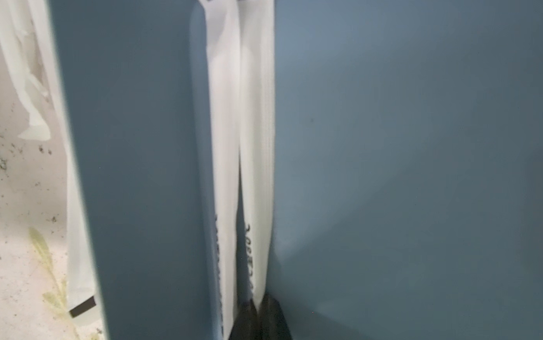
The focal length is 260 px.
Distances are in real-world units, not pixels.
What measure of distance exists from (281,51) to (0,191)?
0.584ft

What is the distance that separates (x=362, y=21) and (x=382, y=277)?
0.07 meters

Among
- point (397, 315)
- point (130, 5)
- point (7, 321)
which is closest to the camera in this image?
point (130, 5)

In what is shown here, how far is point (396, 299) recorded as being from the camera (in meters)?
0.09

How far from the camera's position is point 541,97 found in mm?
64

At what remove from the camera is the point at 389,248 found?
0.270ft

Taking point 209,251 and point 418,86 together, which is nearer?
point 418,86

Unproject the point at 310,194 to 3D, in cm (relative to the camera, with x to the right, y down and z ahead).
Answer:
(1.2, 0.7, 8.5)

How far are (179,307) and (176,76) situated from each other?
0.08m

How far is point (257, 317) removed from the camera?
9.1cm

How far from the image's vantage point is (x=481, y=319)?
79 mm

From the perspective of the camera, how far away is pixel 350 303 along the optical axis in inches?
3.52

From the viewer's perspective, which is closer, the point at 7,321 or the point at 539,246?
the point at 539,246

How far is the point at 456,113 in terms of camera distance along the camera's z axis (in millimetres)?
69

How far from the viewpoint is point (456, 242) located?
7.7 centimetres

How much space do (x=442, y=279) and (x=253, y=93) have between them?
0.08m

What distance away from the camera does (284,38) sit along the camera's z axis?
0.07 meters

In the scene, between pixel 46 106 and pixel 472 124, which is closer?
pixel 472 124

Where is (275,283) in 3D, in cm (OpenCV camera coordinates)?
(0.1, 3.8, 9.6)

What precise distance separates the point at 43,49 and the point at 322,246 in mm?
144

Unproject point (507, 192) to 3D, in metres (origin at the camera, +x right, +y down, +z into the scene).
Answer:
(0.060, 0.005, 0.070)

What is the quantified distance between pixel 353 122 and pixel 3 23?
0.17 metres

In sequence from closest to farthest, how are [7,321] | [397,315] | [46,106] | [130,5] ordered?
[130,5] → [397,315] → [46,106] → [7,321]
